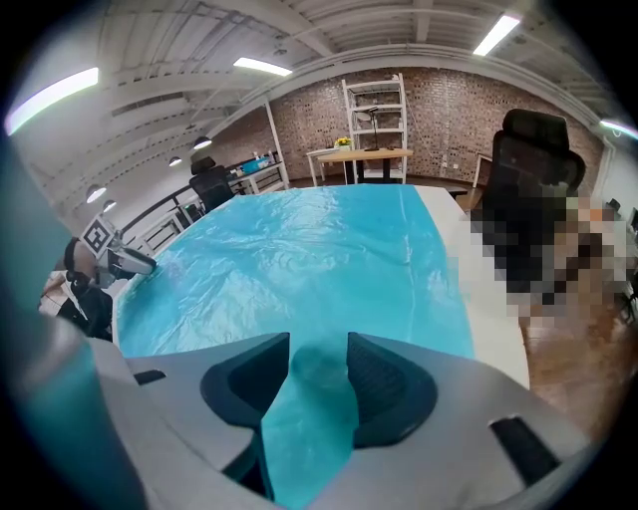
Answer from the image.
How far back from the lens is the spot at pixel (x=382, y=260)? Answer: 166 millimetres.
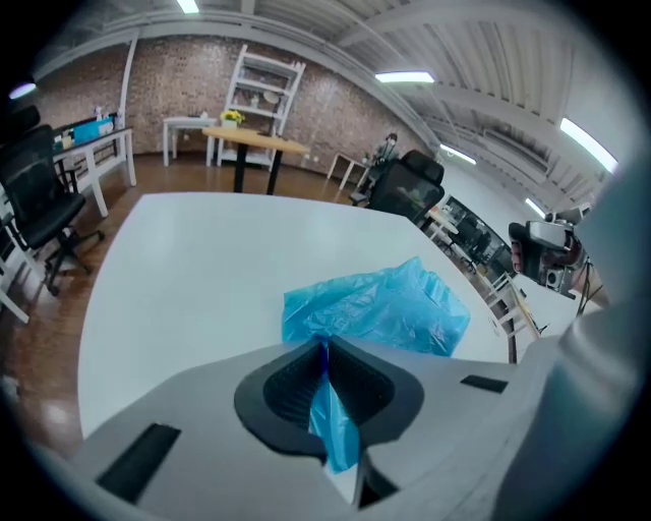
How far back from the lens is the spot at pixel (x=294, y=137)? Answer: 2853 millimetres.
